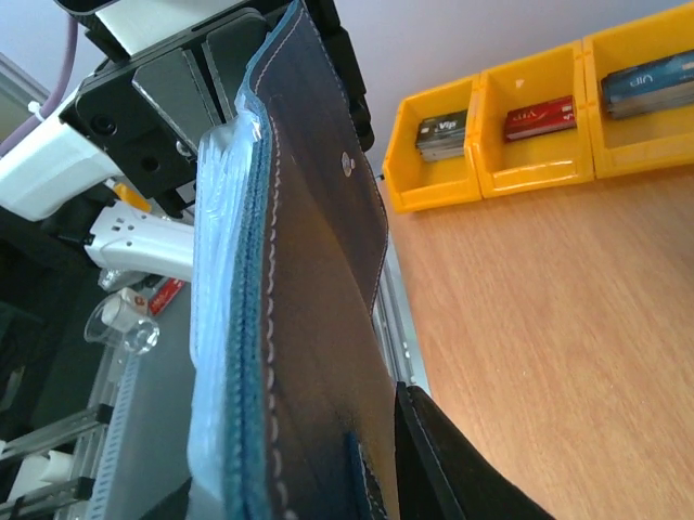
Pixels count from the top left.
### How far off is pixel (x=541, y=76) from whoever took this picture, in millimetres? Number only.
534

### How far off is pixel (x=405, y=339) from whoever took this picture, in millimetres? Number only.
497

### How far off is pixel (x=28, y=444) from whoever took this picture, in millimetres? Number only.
758

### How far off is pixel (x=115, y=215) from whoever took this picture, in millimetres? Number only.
448

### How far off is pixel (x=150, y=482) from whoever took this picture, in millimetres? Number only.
584

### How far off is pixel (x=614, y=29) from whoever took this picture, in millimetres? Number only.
481

